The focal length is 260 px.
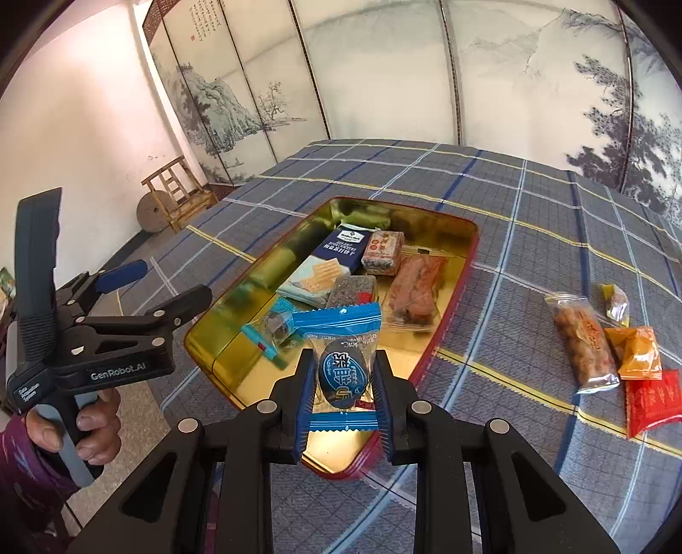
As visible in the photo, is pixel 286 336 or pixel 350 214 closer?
pixel 286 336

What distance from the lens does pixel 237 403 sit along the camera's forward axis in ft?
0.492

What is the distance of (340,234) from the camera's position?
29.9 centimetres

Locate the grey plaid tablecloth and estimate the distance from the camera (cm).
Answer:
[533, 205], 30.0 cm

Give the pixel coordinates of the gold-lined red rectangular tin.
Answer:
[463, 252]

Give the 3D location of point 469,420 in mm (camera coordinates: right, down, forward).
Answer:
(90, 92, 151)

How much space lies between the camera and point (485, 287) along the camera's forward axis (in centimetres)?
22.6

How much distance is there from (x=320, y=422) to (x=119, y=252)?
327.5 cm

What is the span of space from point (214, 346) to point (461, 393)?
22.0 centimetres

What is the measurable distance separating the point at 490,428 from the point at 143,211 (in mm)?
3095

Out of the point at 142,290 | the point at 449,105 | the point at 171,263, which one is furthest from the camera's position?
the point at 449,105

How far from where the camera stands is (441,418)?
69 millimetres

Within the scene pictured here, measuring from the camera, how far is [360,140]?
0.635 metres

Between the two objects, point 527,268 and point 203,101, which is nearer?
point 527,268

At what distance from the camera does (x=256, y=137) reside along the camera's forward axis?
1199mm

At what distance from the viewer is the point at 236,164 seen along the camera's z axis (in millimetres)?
1460

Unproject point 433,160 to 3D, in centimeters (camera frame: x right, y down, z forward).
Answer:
(18.3, -25.7, 45.5)

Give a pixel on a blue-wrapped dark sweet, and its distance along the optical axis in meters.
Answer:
(341,375), 0.105 meters

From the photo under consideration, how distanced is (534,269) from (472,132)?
22.15 inches

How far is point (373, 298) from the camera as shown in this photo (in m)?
0.222
